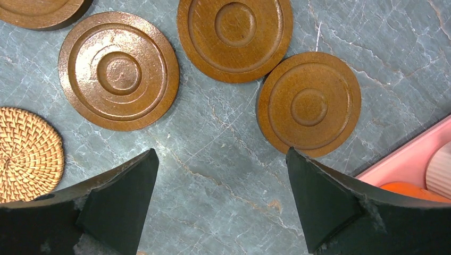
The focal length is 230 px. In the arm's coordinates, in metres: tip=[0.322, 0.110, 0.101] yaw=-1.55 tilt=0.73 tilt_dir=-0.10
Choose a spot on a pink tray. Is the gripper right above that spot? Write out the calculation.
Pink tray: pixel (401, 167)
Going straight down, the gripper lands at: (213, 130)
Gap right in the picture ≈ 0.219 m
Gap up in the picture ≈ -0.047 m
Picture right, in the arm's axes = (cos(yaw), sin(yaw)) = (cos(-1.55), sin(-1.55)) = (0.021, -1.000)
Picture up, in the arm's axes = (-sin(yaw), cos(yaw)) = (1.000, 0.021)
Move = gap right · picture right + gap up · picture up = 0.219 · (0.021, -1.000) + (-0.047) · (1.000, 0.021) = (-0.042, -0.220) m
Target = tip + move = (0.322, 0.110) + (-0.042, -0.220) = (0.280, -0.110) m
Length of the move = √((-0.042)² + (-0.220)²) = 0.224 m
Lined up (within 0.02 m)? 0.224 ≥ 0.02, so no
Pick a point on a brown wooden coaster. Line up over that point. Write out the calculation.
Brown wooden coaster: pixel (119, 65)
Going straight down, the gripper lands at: (213, 130)
Gap right in the picture ≈ -0.089 m
Gap up in the picture ≈ 0.066 m
Picture right, in the arm's axes = (cos(yaw), sin(yaw)) = (cos(-1.55), sin(-1.55)) = (0.021, -1.000)
Picture up, in the arm's axes = (-sin(yaw), cos(yaw)) = (1.000, 0.021)
Move = gap right · picture right + gap up · picture up = -0.089 · (0.021, -1.000) + 0.066 · (1.000, 0.021) = (0.064, 0.090) m
Target = tip + move = (0.322, 0.110) + (0.064, 0.090) = (0.386, 0.200) m
Length of the move = √(0.064² + 0.090²) = 0.110 m
Lined up before the move (within 0.02 m)? 0.110 ≥ 0.02, so no
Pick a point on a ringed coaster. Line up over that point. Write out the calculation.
Ringed coaster: pixel (32, 14)
Going straight down, the gripper lands at: (213, 130)
Gap right in the picture ≈ -0.160 m
Gap up in the picture ≈ 0.107 m
Picture right, in the arm's axes = (cos(yaw), sin(yaw)) = (cos(-1.55), sin(-1.55)) = (0.021, -1.000)
Picture up, in the arm's axes = (-sin(yaw), cos(yaw)) = (1.000, 0.021)
Move = gap right · picture right + gap up · picture up = -0.160 · (0.021, -1.000) + 0.107 · (1.000, 0.021) = (0.104, 0.162) m
Target = tip + move = (0.322, 0.110) + (0.104, 0.162) = (0.426, 0.272) m
Length of the move = √(0.104² + 0.162²) = 0.193 m
Lined up before the move (within 0.02 m)? 0.193 ≥ 0.02, so no
